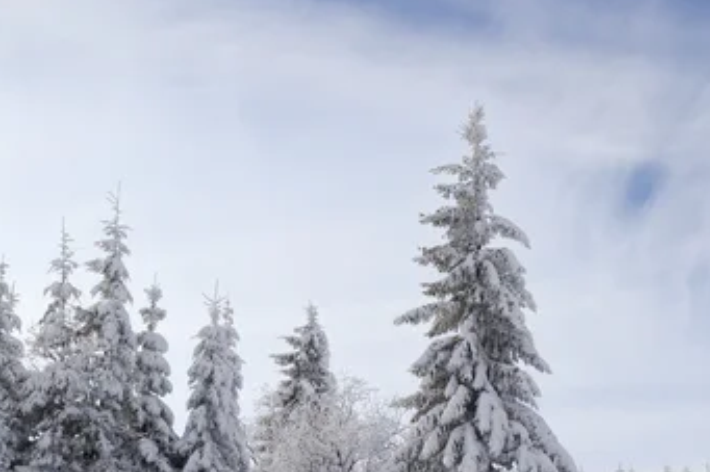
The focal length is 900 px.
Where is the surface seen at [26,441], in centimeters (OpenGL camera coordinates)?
(-1084, -685, -3037)

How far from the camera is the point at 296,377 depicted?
44954 mm

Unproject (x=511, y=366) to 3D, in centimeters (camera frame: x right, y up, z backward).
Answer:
(404, -339, -2285)

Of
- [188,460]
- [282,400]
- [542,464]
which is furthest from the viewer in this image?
[282,400]

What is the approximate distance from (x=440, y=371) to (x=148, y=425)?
12079mm

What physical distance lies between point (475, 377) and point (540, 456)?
8.38 feet

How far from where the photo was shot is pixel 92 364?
1189 inches

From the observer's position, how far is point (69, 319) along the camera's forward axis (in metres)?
32.2

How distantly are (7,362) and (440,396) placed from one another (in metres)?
15.4

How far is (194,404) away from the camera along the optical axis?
30905mm

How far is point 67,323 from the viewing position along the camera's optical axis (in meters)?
32.1

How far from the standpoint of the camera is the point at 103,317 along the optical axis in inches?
1218

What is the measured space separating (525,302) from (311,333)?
23.2 m

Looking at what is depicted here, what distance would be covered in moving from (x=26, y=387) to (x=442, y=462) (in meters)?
14.9

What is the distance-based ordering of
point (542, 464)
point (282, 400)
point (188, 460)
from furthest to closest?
1. point (282, 400)
2. point (188, 460)
3. point (542, 464)

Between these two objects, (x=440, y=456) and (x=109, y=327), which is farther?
(x=109, y=327)

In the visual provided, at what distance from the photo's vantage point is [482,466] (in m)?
21.9

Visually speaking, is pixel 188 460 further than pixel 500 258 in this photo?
Yes

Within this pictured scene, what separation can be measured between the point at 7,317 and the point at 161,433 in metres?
6.54

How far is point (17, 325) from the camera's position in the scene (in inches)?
1264

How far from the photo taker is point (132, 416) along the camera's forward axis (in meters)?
30.5

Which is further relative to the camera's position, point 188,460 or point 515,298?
point 188,460

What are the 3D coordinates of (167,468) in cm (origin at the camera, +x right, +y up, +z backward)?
(-613, -766, -2965)
